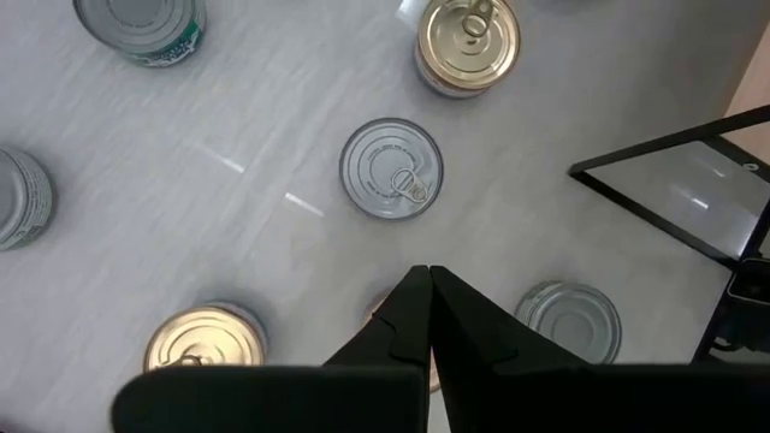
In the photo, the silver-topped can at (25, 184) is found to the left of the gripper.
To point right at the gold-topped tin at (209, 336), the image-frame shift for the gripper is down.
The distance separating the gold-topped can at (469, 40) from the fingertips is eleven inches.
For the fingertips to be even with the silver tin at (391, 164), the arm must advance nine inches.
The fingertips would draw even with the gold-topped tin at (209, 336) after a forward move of six inches.
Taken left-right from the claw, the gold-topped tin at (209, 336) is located six inches left.
